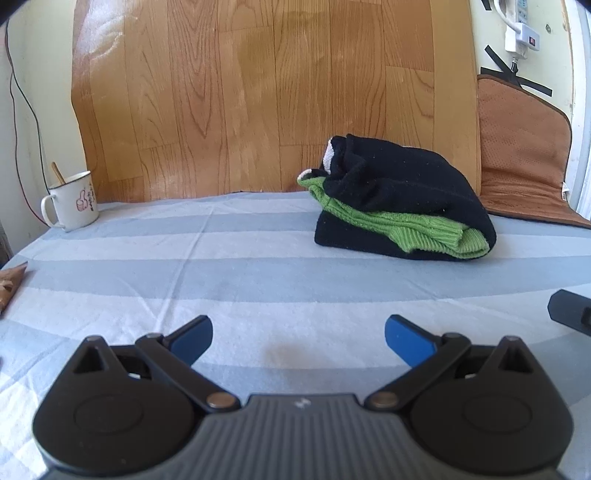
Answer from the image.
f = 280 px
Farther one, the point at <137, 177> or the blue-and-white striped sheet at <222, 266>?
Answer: point at <137, 177>
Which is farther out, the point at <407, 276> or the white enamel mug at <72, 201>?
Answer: white enamel mug at <72, 201>
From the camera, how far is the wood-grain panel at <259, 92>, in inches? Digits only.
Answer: 14.8
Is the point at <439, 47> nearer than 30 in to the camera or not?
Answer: yes
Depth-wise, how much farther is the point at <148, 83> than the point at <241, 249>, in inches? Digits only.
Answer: 2.8
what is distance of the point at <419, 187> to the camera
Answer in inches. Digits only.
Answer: 9.1
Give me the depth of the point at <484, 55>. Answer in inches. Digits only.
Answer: 12.6
